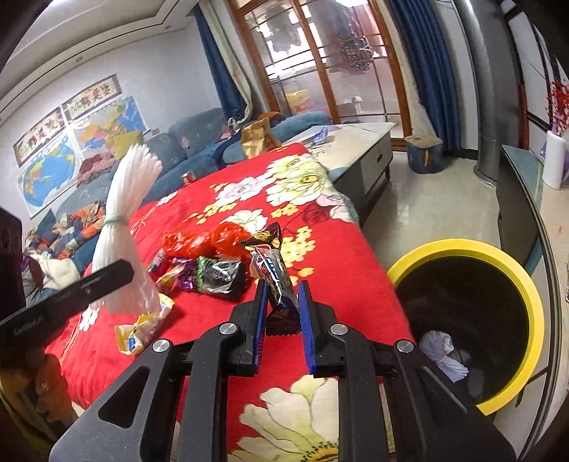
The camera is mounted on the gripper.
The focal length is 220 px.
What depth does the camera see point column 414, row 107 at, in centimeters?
131.9
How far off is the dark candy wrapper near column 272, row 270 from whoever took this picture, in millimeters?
124
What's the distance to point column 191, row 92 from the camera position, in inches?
103.4
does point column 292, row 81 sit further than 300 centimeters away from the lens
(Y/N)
N
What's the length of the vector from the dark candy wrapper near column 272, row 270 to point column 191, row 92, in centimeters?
360.4
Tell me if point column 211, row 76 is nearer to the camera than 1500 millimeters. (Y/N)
N
